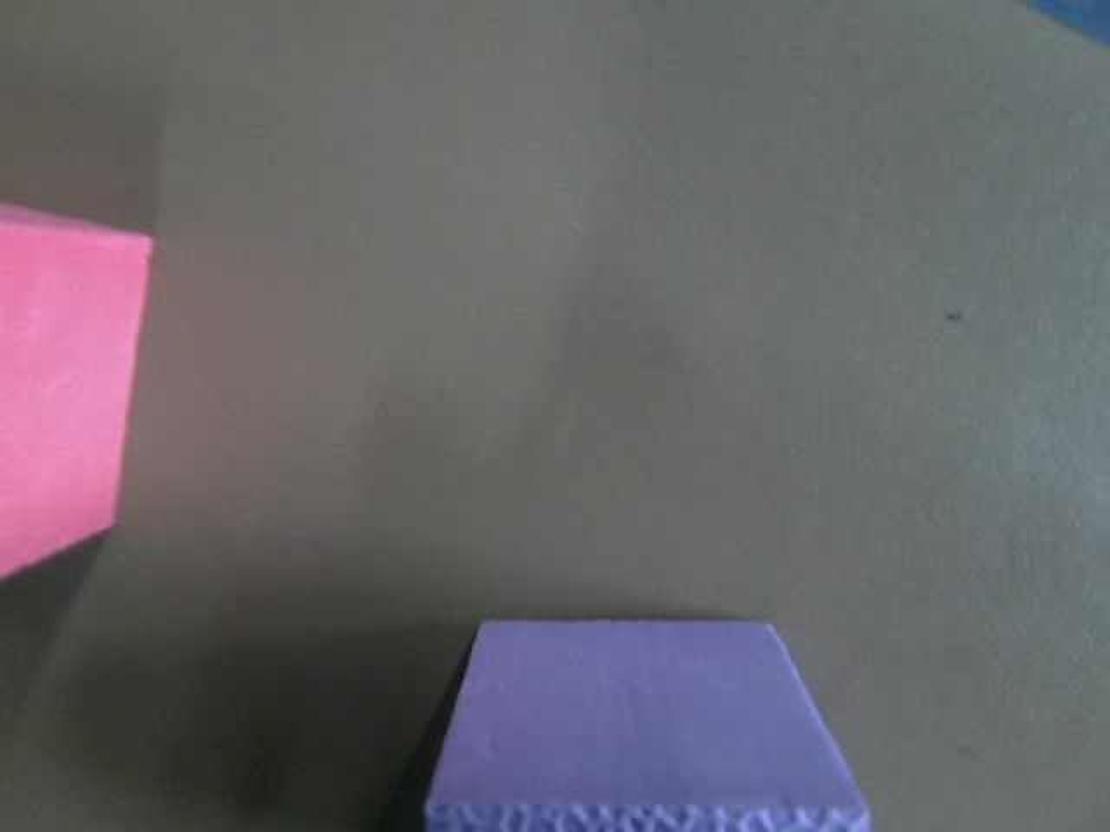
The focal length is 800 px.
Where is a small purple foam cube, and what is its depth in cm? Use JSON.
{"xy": [595, 727], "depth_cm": 13.6}
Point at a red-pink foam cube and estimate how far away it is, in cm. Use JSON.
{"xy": [71, 273], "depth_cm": 15.1}
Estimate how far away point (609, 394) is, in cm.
17.7
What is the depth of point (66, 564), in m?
0.19
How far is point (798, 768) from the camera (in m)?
0.12
